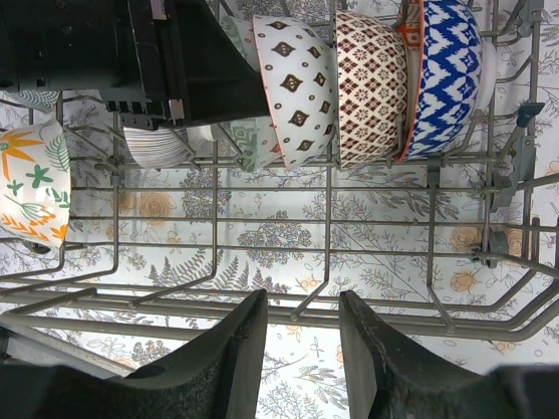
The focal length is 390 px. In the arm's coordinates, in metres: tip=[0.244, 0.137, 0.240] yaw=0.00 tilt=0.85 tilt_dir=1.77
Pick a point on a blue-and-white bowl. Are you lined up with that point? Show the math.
Blue-and-white bowl: at (452, 60)
Going straight down, the gripper lands at: (359, 250)
Offset right in the picture ≈ 0.065 m
Offset up in the picture ≈ 0.119 m
Picture right, in the arm's axes = (cos(yaw), sin(yaw)) = (cos(0.00), sin(0.00)) = (1.000, 0.000)
Picture up, in the arm's axes = (-sin(yaw), cos(yaw)) = (0.000, 1.000)
Move = offset right * picture right + offset up * picture up = 0.065 * (1.000, 0.000) + 0.119 * (0.000, 1.000) = (0.065, 0.119) m
New position = tip + move = (0.244, 0.137) + (0.065, 0.119) = (0.309, 0.256) m
Length of the move = sqrt(0.065^2 + 0.119^2) = 0.136 m
Lined up (within 0.02 m)? 0.136 >= 0.02, so no
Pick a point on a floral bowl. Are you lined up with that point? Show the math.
Floral bowl: at (295, 59)
Going straight down, the gripper lands at: (359, 250)
Offset right in the picture ≈ -0.030 m
Offset up in the picture ≈ 0.131 m
Picture right, in the arm's axes = (cos(yaw), sin(yaw)) = (cos(0.00), sin(0.00)) = (1.000, 0.000)
Picture up, in the arm's axes = (-sin(yaw), cos(yaw)) = (0.000, 1.000)
Move = offset right * picture right + offset up * picture up = -0.030 * (1.000, 0.000) + 0.131 * (0.000, 1.000) = (-0.030, 0.131) m
New position = tip + move = (0.244, 0.137) + (-0.030, 0.131) = (0.214, 0.268) m
Length of the move = sqrt((-0.030)^2 + 0.131^2) = 0.134 m
Lined up (within 0.02 m)? 0.134 >= 0.02, so no
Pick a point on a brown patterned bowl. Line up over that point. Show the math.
Brown patterned bowl: at (371, 50)
Going straight down, the gripper lands at: (359, 250)
Offset right in the picture ≈ 0.019 m
Offset up in the picture ≈ 0.134 m
Picture right, in the arm's axes = (cos(yaw), sin(yaw)) = (cos(0.00), sin(0.00)) = (1.000, 0.000)
Picture up, in the arm's axes = (-sin(yaw), cos(yaw)) = (0.000, 1.000)
Move = offset right * picture right + offset up * picture up = 0.019 * (1.000, 0.000) + 0.134 * (0.000, 1.000) = (0.019, 0.134) m
New position = tip + move = (0.244, 0.137) + (0.019, 0.134) = (0.263, 0.271) m
Length of the move = sqrt(0.019^2 + 0.134^2) = 0.135 m
Already lined up (within 0.02 m)? 0.135 >= 0.02, so no
